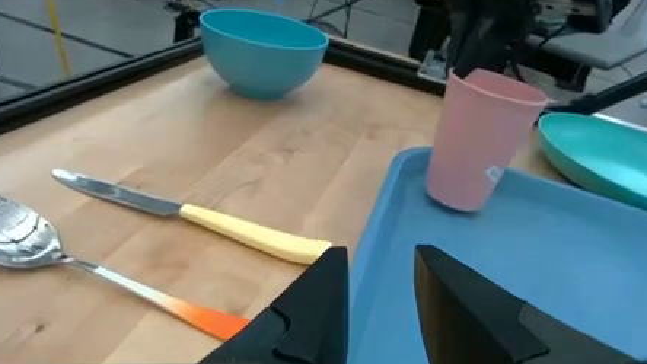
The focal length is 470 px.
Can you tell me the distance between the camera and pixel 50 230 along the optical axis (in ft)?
0.901

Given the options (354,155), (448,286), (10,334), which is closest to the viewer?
(448,286)

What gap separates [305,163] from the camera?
44.3 cm

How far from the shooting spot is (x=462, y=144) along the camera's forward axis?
383 millimetres

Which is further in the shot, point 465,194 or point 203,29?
point 203,29

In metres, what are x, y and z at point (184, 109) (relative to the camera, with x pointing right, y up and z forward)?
(-0.144, 0.075, 0.491)

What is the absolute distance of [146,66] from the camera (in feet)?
1.821

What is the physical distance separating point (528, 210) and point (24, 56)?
286.9 cm

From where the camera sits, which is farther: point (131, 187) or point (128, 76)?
point (128, 76)

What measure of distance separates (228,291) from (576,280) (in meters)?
0.277

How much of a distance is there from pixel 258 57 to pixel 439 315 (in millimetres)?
460

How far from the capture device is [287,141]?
476 mm

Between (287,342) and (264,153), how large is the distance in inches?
15.20

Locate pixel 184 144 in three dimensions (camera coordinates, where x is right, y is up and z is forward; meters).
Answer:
(-0.125, 0.033, 0.426)

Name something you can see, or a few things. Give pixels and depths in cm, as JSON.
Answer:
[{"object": "cup", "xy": [475, 143], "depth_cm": 37.9}, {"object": "tray", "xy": [592, 291], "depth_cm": 36.5}]

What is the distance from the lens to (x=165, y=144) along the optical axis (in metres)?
0.419

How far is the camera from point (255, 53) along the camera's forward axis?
1.658 feet

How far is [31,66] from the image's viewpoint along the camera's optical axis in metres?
2.470
